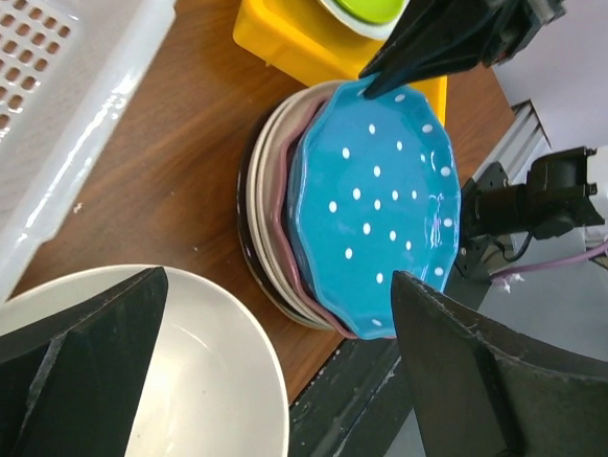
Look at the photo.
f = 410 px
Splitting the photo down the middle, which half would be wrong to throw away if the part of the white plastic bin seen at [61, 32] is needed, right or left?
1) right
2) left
2
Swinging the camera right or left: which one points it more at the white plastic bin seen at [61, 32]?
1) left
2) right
1
